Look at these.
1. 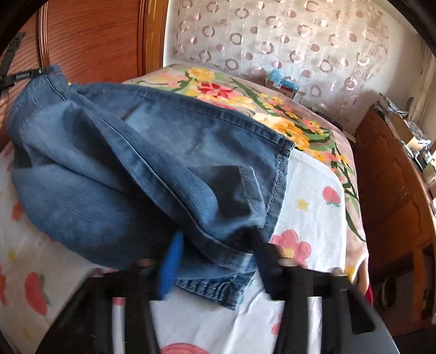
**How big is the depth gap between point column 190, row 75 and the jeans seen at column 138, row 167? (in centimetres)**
86.0 centimetres

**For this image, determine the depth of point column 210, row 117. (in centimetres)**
24.7 centimetres

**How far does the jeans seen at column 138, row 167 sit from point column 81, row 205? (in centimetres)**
7.0 centimetres

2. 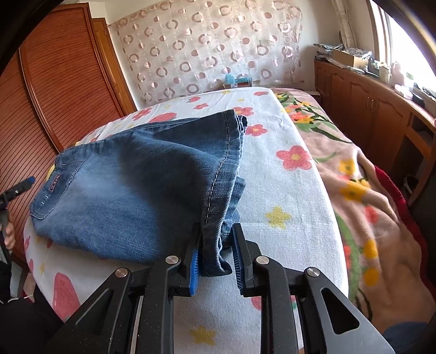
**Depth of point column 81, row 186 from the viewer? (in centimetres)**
19.6 centimetres

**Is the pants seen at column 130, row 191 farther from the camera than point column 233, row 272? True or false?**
True

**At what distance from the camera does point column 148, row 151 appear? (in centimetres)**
19.9 centimetres

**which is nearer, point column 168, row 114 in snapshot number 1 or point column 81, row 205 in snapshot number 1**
Point column 81, row 205 in snapshot number 1

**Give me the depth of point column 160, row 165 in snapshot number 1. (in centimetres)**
13.2 centimetres

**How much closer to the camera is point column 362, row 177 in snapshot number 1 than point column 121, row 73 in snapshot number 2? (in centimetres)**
44.0 centimetres

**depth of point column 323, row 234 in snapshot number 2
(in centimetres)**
11.8 centimetres

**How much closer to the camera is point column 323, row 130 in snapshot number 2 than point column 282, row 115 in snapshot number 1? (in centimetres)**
25.3 centimetres

